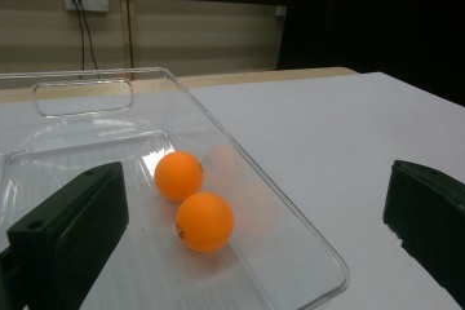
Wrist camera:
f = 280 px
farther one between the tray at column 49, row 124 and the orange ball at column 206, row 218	tray
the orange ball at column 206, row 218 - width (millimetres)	38
